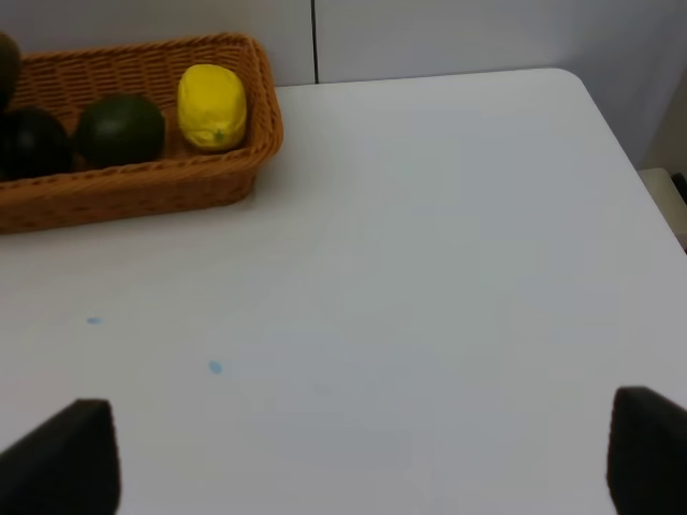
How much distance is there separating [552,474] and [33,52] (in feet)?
1.874

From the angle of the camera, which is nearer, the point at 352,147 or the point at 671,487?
the point at 671,487

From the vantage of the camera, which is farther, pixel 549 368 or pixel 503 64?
pixel 503 64

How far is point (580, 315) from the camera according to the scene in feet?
1.543

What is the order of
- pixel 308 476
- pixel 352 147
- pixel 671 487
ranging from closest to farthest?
pixel 671 487, pixel 308 476, pixel 352 147

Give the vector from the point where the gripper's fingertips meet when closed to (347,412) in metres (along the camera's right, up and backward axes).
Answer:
(-0.001, -0.067, -0.301)

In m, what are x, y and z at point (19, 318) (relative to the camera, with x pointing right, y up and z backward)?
(-0.237, -0.041, -0.481)

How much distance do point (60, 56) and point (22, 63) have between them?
0.111ft

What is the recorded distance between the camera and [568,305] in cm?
47.7

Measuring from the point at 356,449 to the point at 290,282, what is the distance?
0.146 m

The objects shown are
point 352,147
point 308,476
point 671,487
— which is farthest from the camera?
point 352,147

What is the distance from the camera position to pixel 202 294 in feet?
1.614

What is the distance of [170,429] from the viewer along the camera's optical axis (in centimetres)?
41.6

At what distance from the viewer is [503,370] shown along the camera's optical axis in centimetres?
44.0

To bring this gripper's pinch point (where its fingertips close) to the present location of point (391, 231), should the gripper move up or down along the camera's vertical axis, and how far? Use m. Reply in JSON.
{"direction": "up", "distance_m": 0.056}

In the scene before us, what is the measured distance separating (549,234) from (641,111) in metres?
0.325

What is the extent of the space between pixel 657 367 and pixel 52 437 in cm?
42.8

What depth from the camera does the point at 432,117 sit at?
0.640 m

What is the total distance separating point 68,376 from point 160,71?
1.008 feet

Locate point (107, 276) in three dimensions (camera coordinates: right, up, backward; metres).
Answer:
(-0.182, -0.011, -0.507)

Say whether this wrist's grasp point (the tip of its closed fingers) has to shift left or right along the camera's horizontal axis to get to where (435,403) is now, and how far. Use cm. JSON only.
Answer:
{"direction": "right", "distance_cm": 5.6}

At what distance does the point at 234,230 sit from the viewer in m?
0.539

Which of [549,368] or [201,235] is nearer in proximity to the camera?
[549,368]

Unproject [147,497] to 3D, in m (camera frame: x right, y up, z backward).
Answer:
(-0.115, -0.139, -0.387)

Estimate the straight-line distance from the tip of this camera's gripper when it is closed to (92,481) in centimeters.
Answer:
4.8

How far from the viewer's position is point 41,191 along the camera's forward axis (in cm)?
47.0

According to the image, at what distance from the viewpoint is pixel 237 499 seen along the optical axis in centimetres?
38.5
